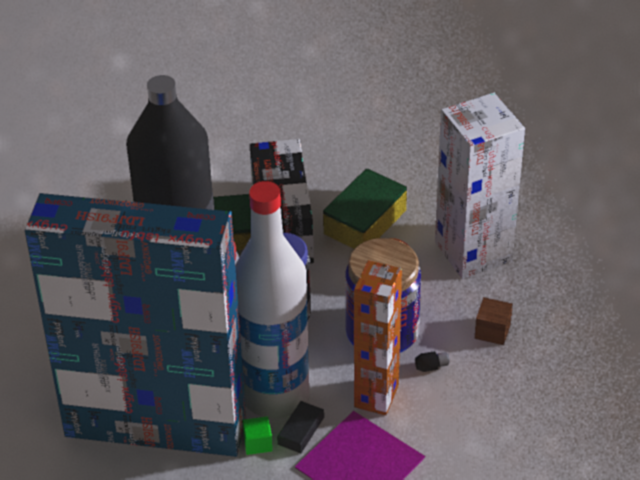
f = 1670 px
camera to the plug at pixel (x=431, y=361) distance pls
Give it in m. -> 1.84 m
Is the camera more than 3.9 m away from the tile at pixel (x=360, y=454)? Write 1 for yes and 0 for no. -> 0
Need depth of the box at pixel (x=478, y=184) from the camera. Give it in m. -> 1.86 m
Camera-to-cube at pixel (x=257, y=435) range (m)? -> 1.76 m
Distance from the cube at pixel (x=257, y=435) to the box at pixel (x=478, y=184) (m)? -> 0.37 m
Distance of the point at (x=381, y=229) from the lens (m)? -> 2.00 m
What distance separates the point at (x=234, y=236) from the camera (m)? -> 1.98 m
